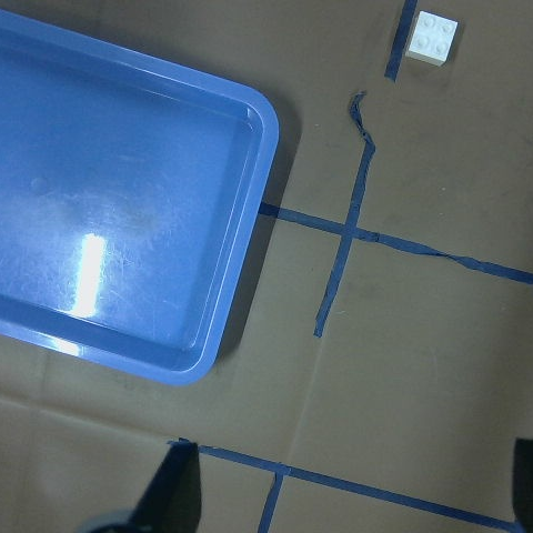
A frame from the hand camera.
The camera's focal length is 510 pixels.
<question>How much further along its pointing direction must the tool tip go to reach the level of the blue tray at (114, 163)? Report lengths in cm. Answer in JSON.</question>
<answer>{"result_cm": 30.7}</answer>
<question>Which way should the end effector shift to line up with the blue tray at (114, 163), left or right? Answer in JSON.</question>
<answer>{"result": "left"}</answer>
